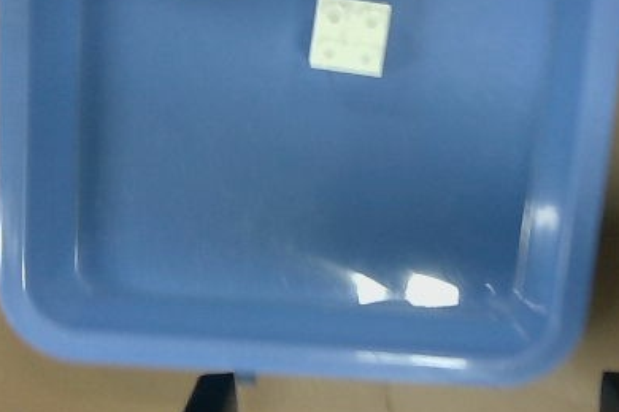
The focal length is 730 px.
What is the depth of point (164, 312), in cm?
35.2
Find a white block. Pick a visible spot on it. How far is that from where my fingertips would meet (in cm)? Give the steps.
Where the fingertips would meet: at (423, 394), depth ≈ 16.0 cm
White block: at (349, 26), depth ≈ 34.9 cm
Ahead = object depth - fingertip depth = 34.9 - 16.0 = 18.9 cm
Right of the fingertips ≈ -2.1 cm
Down from the fingertips ≈ -10.7 cm
Total distance = sqrt(ahead^2 + right^2 + down^2) = sqrt(18.9^2 + (-2.1)^2 + (-10.7)^2) = 21.8 cm
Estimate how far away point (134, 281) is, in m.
0.37
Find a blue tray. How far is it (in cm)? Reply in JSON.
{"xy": [219, 203], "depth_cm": 37.4}
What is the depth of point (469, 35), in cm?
36.5
